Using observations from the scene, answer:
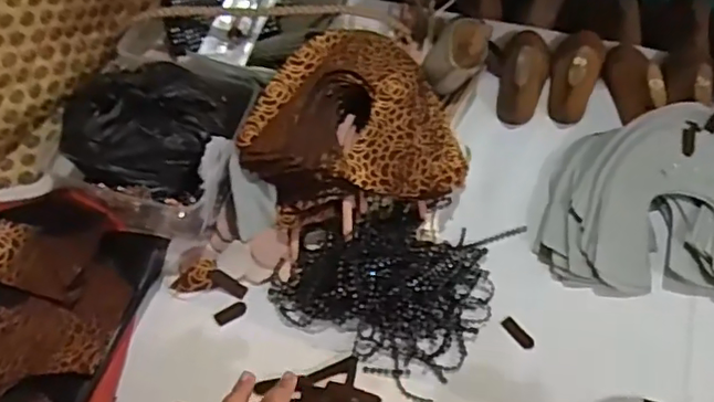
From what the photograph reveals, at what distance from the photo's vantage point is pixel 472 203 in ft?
1.990

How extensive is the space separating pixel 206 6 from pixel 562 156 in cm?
40.8

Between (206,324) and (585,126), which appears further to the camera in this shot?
(585,126)

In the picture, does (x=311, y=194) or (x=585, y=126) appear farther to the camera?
(x=585, y=126)

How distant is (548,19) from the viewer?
0.884m

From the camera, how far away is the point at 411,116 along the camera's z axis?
0.568 meters

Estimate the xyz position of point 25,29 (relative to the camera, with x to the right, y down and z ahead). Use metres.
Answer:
(-0.309, -0.160, 0.595)

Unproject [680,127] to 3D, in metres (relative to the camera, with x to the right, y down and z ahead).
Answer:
(0.305, -0.069, 0.602)

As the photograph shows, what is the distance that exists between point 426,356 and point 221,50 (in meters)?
0.384

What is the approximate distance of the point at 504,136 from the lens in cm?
66.0

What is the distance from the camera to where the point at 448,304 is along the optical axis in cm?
53.6

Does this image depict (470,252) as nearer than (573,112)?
Yes

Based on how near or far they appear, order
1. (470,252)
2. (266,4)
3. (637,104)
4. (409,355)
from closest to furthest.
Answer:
(409,355) < (470,252) < (637,104) < (266,4)

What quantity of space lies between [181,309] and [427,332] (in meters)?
0.209

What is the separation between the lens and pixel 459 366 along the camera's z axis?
507 mm

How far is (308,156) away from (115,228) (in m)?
0.187

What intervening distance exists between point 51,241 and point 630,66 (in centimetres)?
58.3

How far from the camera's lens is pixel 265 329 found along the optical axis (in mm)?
532

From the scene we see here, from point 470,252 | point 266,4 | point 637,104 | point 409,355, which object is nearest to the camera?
point 409,355

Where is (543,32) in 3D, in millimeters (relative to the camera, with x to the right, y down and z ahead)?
(215, -195, 738)

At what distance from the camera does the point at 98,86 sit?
551 mm

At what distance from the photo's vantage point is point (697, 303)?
1.759 ft

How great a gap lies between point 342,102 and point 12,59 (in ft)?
1.026
